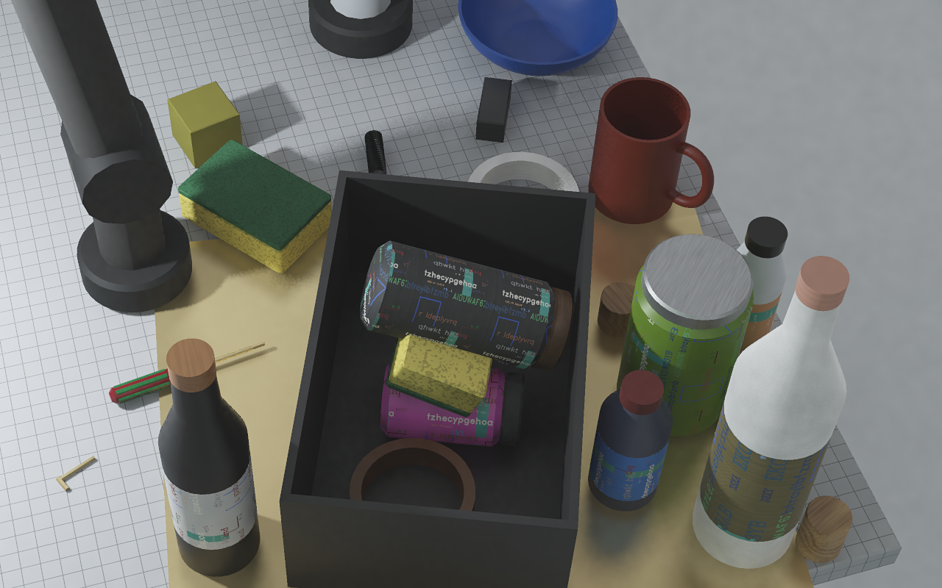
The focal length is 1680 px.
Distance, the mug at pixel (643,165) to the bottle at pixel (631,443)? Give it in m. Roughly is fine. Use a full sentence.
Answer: The distance from the mug at pixel (643,165) to the bottle at pixel (631,443) is 0.3 metres.
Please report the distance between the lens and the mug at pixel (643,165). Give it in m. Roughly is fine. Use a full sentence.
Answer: Seen from the camera, the mug at pixel (643,165) lies at a depth of 1.4 metres.
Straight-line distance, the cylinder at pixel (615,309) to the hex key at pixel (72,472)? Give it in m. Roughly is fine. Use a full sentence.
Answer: Between the cylinder at pixel (615,309) and the hex key at pixel (72,472), the distance is 0.4 metres.
